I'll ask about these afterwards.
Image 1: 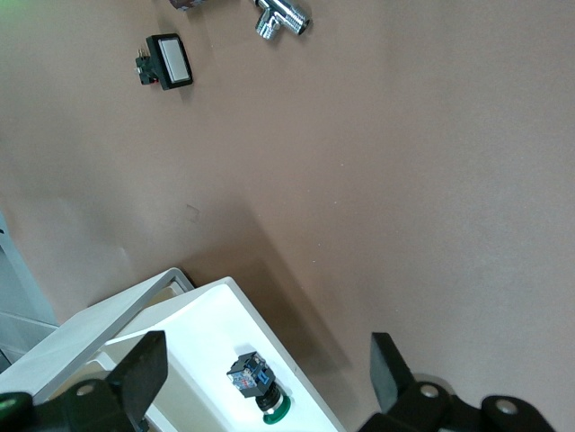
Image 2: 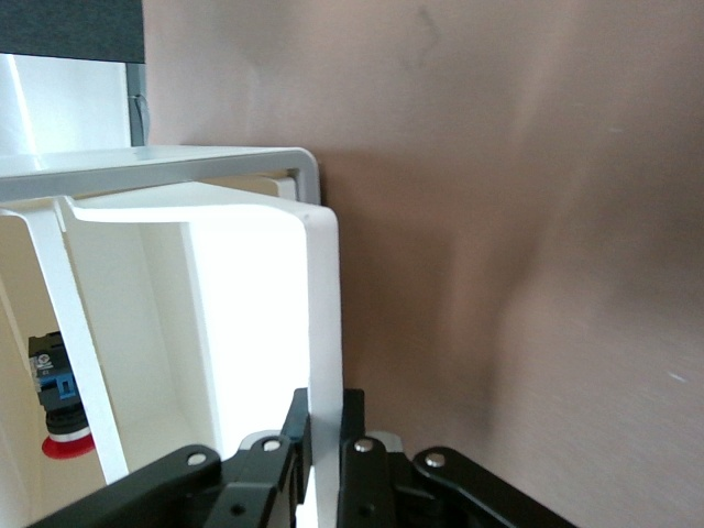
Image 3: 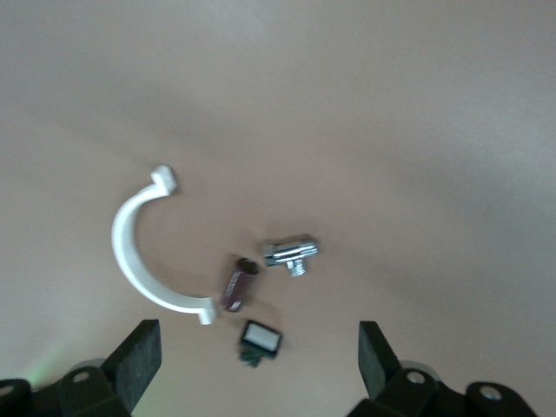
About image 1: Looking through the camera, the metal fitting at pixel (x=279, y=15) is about 0.288 meters away.
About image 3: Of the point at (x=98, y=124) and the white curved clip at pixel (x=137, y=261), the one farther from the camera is the white curved clip at pixel (x=137, y=261).
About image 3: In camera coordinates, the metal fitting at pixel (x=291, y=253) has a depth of 0.366 meters.
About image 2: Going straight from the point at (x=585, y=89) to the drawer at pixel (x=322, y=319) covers 0.120 meters.
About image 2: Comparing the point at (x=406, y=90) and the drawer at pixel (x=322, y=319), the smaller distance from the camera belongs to the drawer at pixel (x=322, y=319).
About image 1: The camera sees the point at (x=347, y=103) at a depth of 0.317 meters.
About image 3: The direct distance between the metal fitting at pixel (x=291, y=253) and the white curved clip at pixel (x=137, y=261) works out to 0.201 meters.
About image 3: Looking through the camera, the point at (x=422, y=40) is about 0.290 meters away.
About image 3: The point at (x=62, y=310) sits 0.480 meters from the camera.
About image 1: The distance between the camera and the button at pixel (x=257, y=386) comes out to 0.383 meters.
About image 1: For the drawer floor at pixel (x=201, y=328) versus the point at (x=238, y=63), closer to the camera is the point at (x=238, y=63).
